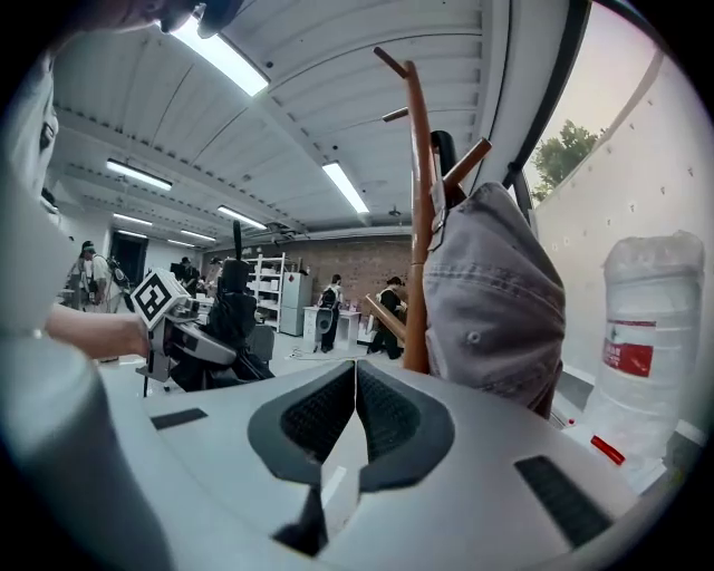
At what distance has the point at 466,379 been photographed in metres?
0.076

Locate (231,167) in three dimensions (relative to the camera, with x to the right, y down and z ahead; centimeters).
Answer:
(-196.4, -174.4, 196.9)

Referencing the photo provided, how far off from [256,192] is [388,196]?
8.230 feet

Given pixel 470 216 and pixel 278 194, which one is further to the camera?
pixel 278 194

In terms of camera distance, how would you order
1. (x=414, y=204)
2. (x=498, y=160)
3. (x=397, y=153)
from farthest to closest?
1. (x=397, y=153)
2. (x=498, y=160)
3. (x=414, y=204)

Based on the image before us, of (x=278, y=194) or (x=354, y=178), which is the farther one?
(x=278, y=194)

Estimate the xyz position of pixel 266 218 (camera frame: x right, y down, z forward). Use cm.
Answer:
(-226.5, -153.1, 372.9)

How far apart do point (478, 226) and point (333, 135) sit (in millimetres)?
2203

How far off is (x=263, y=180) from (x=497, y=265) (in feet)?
10.844

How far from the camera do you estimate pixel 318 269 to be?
425.1 cm

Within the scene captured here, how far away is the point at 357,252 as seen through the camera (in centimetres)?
392.9

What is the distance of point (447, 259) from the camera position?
0.378 ft

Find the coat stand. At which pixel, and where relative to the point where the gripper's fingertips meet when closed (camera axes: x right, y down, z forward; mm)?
(417,224), offset (75, -116, 75)

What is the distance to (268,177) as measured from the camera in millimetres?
2339

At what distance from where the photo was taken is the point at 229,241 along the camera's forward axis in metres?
4.319

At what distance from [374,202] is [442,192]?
322.5cm

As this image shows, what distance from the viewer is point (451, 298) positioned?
9.9cm

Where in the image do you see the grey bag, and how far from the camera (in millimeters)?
[492, 291], 77 millimeters

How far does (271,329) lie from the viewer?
61.53 inches

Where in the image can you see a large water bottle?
(647, 335)
